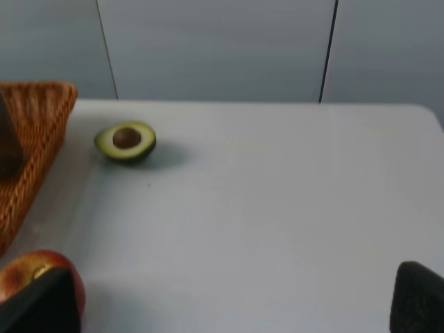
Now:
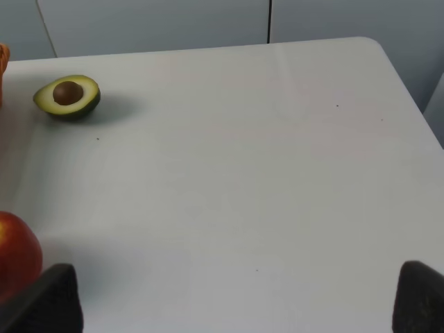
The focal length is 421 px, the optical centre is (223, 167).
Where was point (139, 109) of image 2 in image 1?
[190, 159]
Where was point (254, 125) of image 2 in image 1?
[302, 186]
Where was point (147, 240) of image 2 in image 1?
[186, 294]
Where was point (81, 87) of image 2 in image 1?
[139, 133]
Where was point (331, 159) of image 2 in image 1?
[378, 230]
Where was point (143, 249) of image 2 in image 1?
[182, 303]
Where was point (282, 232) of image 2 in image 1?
[323, 303]
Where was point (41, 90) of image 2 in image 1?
[102, 133]
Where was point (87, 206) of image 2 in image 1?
[132, 251]
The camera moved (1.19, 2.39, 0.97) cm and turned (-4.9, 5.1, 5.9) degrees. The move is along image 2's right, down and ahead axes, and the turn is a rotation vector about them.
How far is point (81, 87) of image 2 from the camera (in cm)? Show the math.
Same point in image 1: (139, 133)
Lens distortion: small
With the camera's turn undone = (139, 133) rotated by (4.9, -5.1, -5.9) degrees = (93, 106)
Parallax in y = 106 - 87 = 19 px
Pixels from centre = 106 - 167 = -61 px
Depth = (focal length · move down - pixels from centre · move ahead) / parallax = (421 · 2.39 - (-61) · 0.97) / 19 = (1006.19 - (-59.17)) / 19 = 1065.36 / 19 = 56.1 cm
